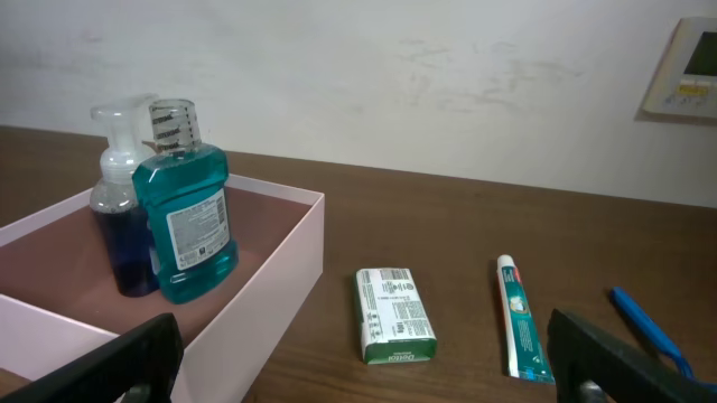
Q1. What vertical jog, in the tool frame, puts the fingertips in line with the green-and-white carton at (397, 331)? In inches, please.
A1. Down 5.4in

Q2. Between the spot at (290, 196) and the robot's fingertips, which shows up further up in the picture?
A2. The spot at (290, 196)

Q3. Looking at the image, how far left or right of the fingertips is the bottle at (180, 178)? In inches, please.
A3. Left 5.3in

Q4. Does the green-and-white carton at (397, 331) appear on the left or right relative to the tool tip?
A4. Right

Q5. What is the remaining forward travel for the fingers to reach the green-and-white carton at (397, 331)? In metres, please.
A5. Roughly 0.142m

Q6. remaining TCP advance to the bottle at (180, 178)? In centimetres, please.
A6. Roughly 18.8cm

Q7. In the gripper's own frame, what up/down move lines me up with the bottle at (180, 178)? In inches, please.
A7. Down 1.2in

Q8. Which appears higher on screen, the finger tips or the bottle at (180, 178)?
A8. The bottle at (180, 178)

